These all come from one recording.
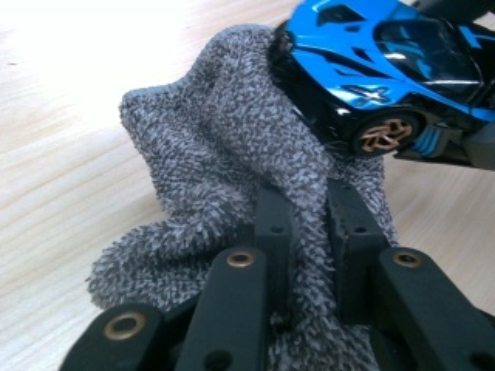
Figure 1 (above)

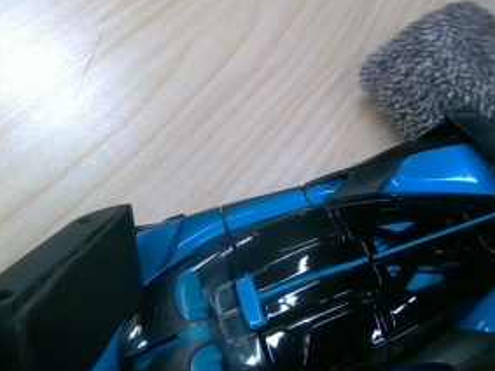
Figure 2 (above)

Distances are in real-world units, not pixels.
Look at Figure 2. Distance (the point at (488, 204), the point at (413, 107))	47 mm
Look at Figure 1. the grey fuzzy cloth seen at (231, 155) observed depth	106 mm
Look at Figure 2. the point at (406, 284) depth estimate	85 mm
